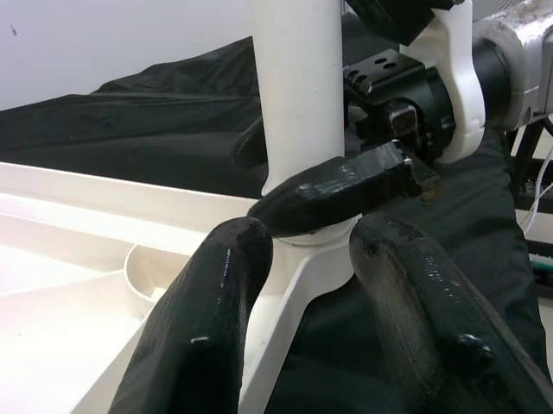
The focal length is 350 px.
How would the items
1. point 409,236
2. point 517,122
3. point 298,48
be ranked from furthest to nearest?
point 517,122
point 298,48
point 409,236

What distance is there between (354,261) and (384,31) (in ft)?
0.332

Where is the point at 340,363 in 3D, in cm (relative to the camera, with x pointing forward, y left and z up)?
(15.9, -2.7, -7.1)

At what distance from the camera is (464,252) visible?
0.217 meters

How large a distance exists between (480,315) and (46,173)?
11.83 inches

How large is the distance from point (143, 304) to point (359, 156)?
0.123m

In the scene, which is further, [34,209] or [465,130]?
[34,209]

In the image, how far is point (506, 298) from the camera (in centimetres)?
19.0

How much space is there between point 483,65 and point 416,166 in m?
0.068

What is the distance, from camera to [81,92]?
1.869 ft

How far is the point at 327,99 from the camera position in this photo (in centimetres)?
14.4

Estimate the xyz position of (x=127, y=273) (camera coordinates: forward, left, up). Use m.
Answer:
(0.176, 0.076, -0.034)

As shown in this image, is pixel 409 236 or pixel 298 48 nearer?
pixel 409 236

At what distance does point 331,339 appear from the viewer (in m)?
0.169

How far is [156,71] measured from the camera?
0.627 meters

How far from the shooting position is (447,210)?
249 millimetres

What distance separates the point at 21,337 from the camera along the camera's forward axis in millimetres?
175

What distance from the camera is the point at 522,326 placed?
177 millimetres

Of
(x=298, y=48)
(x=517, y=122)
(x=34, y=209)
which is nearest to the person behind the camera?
(x=298, y=48)

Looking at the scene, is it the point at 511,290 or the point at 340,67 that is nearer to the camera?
the point at 340,67

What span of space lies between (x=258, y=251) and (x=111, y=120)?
0.436 m

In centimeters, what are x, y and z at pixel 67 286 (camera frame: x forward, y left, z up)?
(18.3, 11.1, -4.2)

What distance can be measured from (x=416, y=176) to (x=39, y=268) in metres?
0.227
